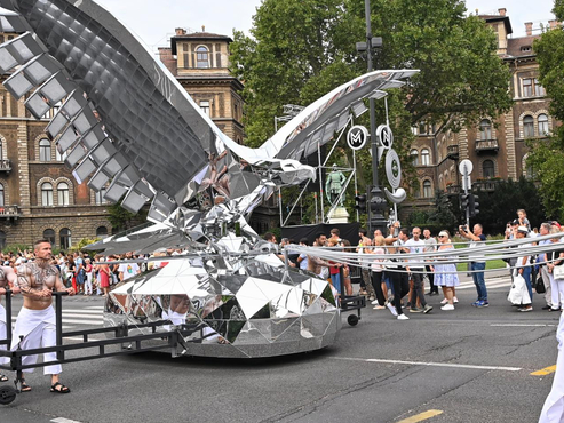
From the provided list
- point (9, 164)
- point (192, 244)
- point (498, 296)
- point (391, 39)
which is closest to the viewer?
point (192, 244)

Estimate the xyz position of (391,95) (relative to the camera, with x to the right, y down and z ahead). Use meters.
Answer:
(5.45, -5.77, 34.71)

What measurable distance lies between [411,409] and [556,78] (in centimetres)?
3730

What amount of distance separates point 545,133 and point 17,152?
44523 millimetres

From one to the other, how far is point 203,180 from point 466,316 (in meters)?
6.07

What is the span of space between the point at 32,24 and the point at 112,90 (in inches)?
46.7

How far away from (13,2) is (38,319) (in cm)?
353

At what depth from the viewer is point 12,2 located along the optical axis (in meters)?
7.80

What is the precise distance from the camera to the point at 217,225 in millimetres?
9614

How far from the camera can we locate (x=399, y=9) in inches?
1494

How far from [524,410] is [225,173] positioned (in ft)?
16.7

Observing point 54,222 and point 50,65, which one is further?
point 54,222

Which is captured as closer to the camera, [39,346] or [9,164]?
[39,346]

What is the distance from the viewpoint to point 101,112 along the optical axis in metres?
9.22

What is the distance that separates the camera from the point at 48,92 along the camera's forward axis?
346 inches

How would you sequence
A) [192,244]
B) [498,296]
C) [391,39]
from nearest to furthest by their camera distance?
[192,244]
[498,296]
[391,39]

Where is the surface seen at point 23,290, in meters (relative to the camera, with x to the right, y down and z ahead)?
(-2.89, 0.89, 8.23)

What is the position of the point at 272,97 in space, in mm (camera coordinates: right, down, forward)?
(-477, -6206, 38713)

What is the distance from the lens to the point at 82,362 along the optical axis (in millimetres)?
10177

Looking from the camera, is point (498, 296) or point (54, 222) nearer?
point (498, 296)

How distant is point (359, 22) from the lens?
36873mm

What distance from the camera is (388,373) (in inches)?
312

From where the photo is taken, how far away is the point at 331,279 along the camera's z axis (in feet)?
54.1
